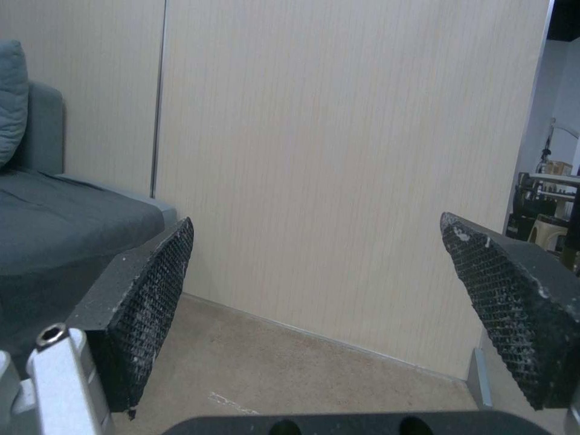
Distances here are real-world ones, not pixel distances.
Q1. distance pixel [331, 172] and pixel [54, 241]
A1. 0.858 meters

Q2. If I'm looking through this camera, how far away is pixel [305, 57]?
A2. 1.052 meters

Q3. Distance of pixel [54, 241] from the lens?
A3. 0.734 meters

Q4. Depth order question: does pixel [217, 121] come after pixel [473, 95] going away from the camera? Write 1 for yes and 0 for no.
A4. 1

